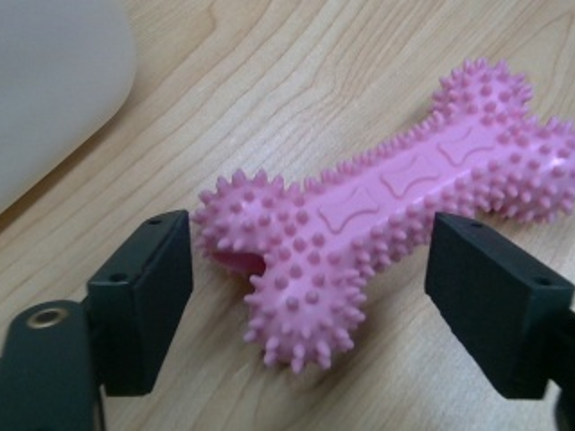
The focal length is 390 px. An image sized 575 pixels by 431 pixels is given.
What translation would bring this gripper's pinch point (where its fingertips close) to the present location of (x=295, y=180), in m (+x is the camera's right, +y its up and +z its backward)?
(-0.003, 0.020, -0.027)

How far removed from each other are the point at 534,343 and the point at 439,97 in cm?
9.1

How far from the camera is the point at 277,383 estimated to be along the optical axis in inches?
4.41

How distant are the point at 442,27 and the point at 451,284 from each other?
0.139 metres

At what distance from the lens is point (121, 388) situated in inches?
2.70

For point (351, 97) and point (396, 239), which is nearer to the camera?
point (396, 239)

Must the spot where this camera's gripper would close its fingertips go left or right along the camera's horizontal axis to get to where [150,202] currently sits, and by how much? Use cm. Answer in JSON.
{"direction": "left", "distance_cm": 5.4}

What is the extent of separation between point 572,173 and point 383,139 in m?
0.060

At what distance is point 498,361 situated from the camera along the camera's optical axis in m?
0.073

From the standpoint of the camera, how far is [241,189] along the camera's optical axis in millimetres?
105

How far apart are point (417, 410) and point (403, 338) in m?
0.020

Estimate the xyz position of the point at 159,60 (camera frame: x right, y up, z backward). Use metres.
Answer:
(-0.055, 0.066, -0.164)

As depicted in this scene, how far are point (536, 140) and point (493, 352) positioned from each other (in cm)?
7.3

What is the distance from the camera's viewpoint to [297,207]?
0.341ft

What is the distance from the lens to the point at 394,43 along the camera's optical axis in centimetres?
17.1

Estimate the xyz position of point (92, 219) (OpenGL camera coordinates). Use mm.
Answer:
(-67, -2, -132)

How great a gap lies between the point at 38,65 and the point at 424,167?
0.109 metres

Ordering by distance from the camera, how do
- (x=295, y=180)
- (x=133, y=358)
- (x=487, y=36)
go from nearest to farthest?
(x=133, y=358) < (x=295, y=180) < (x=487, y=36)

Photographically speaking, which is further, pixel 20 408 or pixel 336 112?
pixel 336 112

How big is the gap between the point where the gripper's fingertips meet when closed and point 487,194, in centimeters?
5.5

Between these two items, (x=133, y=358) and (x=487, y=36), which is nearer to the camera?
(x=133, y=358)

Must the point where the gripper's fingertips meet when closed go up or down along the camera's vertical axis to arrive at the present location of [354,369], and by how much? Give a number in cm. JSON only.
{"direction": "down", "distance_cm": 3.7}

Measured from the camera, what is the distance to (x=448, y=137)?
4.60 inches

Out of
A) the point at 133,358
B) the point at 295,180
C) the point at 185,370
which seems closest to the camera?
the point at 133,358

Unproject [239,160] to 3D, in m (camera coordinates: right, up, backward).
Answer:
(-0.018, 0.020, -0.144)

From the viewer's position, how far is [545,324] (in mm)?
66

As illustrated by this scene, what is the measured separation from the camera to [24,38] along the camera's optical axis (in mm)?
94
